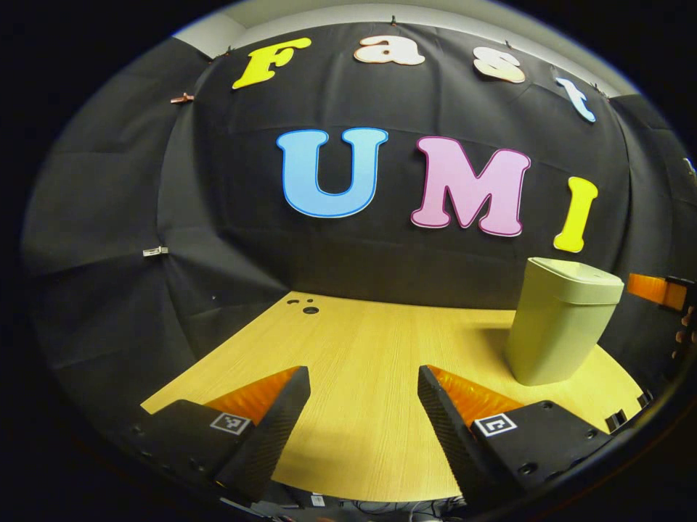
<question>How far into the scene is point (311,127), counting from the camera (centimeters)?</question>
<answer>60.0 centimeters</answer>
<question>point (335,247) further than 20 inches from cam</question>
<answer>yes</answer>
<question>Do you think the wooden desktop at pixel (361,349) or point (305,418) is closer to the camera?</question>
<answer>point (305,418)</answer>
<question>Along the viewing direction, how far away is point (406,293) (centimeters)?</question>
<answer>76.5 centimeters</answer>
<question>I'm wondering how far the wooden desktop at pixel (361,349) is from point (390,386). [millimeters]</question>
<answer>154 millimeters</answer>
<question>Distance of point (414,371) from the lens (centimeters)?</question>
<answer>45.5 centimeters</answer>
